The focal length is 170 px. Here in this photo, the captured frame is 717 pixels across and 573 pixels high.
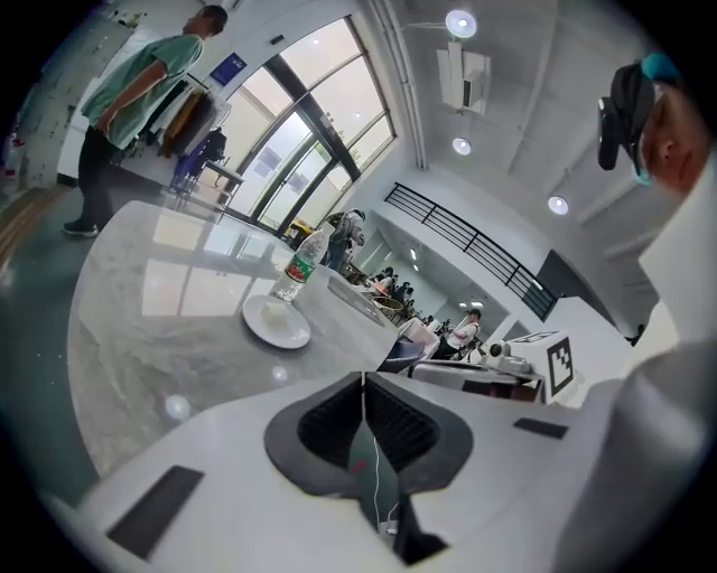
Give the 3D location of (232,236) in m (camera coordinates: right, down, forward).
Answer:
(-0.451, -0.177, 0.501)

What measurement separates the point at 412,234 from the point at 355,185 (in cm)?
214.5

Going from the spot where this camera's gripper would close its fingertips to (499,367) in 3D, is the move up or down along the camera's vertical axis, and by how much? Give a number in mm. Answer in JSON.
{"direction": "down", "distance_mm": 44}

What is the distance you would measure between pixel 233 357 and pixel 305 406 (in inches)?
8.57

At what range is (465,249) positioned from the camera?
418.8 cm

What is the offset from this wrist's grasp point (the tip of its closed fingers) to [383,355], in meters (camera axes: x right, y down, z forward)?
(0.073, 0.186, 0.453)

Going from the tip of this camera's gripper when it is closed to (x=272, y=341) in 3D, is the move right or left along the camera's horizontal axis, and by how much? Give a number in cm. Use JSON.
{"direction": "left", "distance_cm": 16.6}

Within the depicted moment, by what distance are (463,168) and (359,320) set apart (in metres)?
6.328

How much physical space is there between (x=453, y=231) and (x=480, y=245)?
0.865m

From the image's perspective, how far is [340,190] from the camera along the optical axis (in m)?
4.354

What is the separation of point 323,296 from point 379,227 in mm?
6029

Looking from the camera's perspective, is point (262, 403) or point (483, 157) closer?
point (262, 403)

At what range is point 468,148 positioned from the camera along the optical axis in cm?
313.1

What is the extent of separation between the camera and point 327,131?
9.186 feet

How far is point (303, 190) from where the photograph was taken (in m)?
3.599

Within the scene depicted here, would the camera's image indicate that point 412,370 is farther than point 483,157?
No

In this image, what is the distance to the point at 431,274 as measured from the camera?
19.652 feet

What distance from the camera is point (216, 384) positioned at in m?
0.153

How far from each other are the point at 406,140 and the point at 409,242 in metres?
3.180

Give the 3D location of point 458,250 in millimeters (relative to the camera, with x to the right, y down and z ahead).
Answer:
(2712, -1016, 4237)

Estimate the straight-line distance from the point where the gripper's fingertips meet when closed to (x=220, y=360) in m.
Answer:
0.217

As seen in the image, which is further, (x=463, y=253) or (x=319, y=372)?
(x=463, y=253)

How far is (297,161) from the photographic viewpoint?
9.796 feet

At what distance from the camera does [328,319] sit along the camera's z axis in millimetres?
522

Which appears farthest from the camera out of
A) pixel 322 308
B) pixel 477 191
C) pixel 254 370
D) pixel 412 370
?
pixel 477 191

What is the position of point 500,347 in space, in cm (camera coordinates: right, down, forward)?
(18.1, 7.9, 17.5)

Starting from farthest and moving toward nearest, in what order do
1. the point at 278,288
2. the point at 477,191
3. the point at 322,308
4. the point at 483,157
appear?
the point at 477,191 > the point at 483,157 > the point at 322,308 > the point at 278,288
